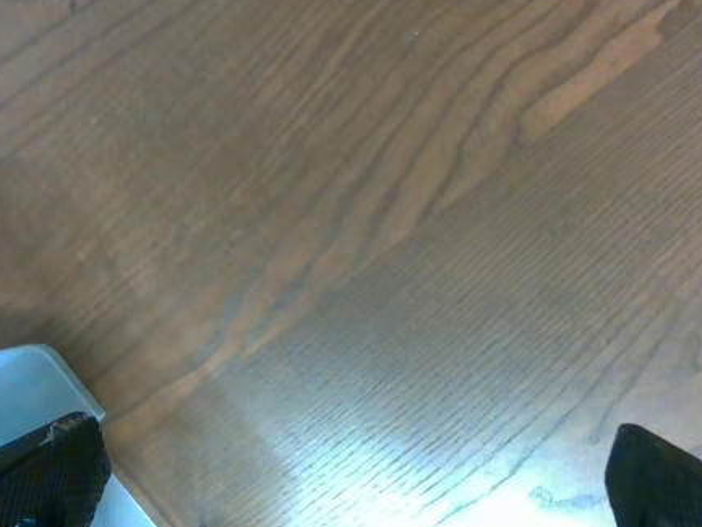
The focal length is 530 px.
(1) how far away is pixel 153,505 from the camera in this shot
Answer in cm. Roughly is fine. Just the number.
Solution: 35
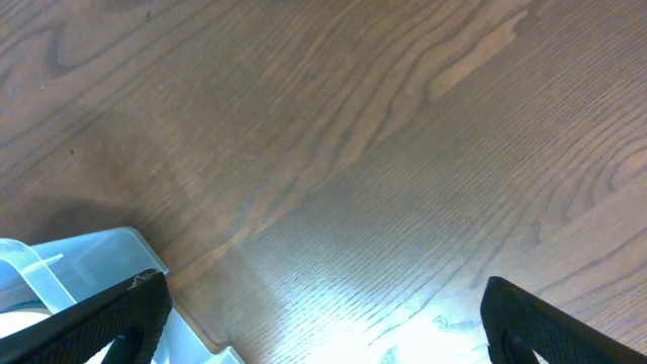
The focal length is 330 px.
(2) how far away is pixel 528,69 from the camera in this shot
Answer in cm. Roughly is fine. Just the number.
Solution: 31
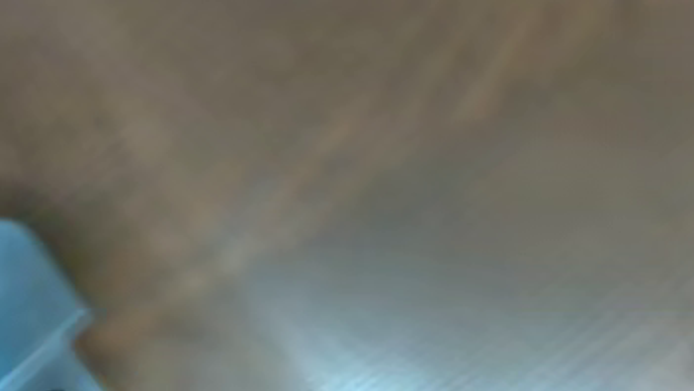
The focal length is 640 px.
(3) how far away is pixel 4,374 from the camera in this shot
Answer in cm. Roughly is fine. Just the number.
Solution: 25
